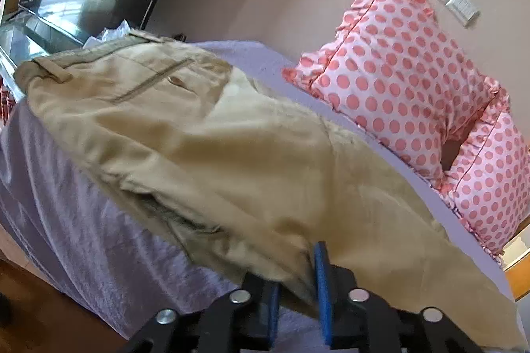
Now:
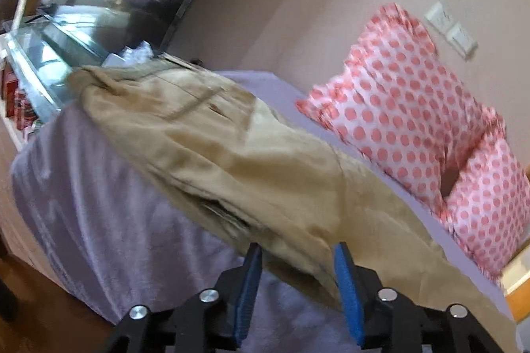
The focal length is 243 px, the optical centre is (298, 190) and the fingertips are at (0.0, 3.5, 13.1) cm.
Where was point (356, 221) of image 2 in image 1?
[347, 205]
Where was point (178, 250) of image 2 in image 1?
[134, 253]
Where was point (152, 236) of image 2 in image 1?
[104, 239]
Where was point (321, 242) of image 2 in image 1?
[294, 242]
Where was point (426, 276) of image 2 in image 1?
[429, 261]
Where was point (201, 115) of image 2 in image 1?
[158, 90]
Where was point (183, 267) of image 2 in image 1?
[142, 271]
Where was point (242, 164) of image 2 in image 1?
[195, 145]
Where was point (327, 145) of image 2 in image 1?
[315, 115]
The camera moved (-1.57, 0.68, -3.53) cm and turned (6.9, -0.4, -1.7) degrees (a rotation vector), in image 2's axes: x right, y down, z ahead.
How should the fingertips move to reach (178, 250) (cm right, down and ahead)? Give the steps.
In image 1: (134, 253)
Lens distortion: too large to triangulate
Depth ≈ 14.1 cm
Right of the camera ≈ -7.8 cm
Down from the camera ≈ 3.9 cm
Offset = (right, down, depth) - fingertips = (-7.8, 3.9, 14.1) - (0.0, 3.5, 13.1) = (-7.8, 0.4, 1.0) cm
If I closed now, would that point be between the fingertips? no
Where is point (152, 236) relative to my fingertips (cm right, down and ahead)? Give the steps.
In image 1: (104, 239)
Lens distortion: too large to triangulate
Depth ≈ 13.8 cm
Right of the camera ≈ -9.7 cm
Down from the camera ≈ 3.1 cm
Offset = (right, down, depth) - fingertips = (-9.7, 3.1, 13.8) - (0.0, 3.5, 13.1) = (-9.7, -0.4, 0.7) cm
If I closed now, would that point be between the fingertips? no
